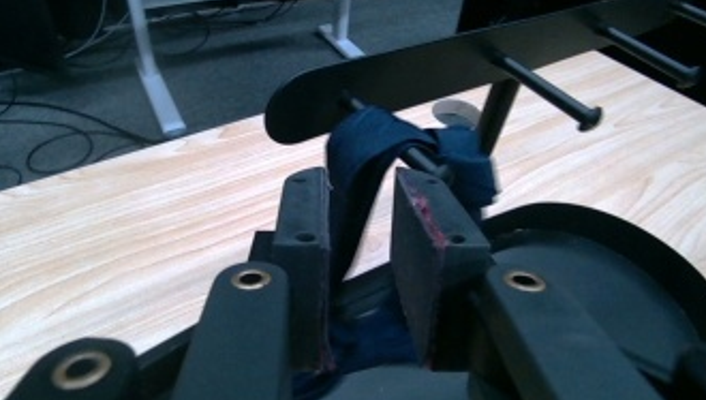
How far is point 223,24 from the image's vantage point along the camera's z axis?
1.834 meters

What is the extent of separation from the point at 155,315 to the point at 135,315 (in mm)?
12

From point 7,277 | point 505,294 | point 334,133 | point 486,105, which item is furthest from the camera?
point 7,277

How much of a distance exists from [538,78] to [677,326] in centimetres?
24.9

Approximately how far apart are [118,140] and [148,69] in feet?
0.912

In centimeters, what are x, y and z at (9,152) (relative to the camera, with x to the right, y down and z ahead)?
(-97.6, -13.3, 123.2)

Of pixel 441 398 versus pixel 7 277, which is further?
pixel 7 277

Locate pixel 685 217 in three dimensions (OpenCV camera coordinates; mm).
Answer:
(266, 13, 394)

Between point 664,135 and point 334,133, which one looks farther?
point 664,135

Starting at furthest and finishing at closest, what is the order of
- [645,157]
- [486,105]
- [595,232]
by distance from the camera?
1. [645,157]
2. [595,232]
3. [486,105]

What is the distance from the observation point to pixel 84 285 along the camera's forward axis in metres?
0.291

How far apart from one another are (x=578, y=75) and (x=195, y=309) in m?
0.477

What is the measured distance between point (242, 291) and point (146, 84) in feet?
5.157

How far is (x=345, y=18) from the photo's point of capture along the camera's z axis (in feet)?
5.642

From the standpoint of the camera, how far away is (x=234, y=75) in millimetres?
1583

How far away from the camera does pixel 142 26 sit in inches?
54.09

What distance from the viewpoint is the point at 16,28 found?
1.247m

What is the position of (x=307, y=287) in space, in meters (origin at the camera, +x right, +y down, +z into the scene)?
(-0.008, 0.014, 0.077)

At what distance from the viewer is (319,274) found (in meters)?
0.077

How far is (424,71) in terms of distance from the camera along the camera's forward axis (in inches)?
5.87

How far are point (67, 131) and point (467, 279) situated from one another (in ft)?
5.027

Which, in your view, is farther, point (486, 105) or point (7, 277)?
point (7, 277)

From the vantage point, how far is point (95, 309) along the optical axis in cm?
28.0
